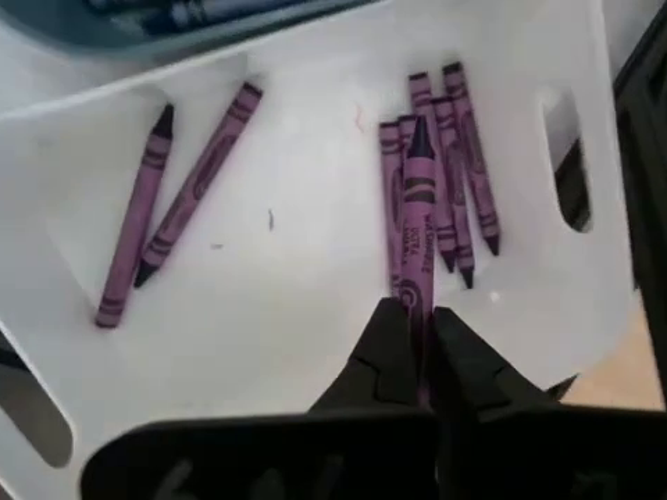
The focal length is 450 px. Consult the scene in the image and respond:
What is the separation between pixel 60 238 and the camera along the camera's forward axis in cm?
17.8

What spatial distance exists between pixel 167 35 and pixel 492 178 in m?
0.144

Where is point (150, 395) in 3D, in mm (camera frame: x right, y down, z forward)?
(-78, 62, 199)

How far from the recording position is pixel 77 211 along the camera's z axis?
0.582 feet

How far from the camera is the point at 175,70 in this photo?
165mm

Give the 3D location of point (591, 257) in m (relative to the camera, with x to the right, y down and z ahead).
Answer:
(0.097, 0.003, 0.161)

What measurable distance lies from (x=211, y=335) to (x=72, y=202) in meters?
0.075

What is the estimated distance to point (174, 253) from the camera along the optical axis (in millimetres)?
189

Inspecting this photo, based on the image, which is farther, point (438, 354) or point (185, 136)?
point (185, 136)

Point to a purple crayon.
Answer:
(410, 221)

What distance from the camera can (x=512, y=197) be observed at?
195 millimetres

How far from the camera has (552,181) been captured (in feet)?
0.540

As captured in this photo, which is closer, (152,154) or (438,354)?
(438,354)

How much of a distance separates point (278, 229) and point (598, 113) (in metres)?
0.127

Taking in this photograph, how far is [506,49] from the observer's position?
165mm

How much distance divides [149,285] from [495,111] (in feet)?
0.525

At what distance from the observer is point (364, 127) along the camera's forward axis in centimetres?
19.1
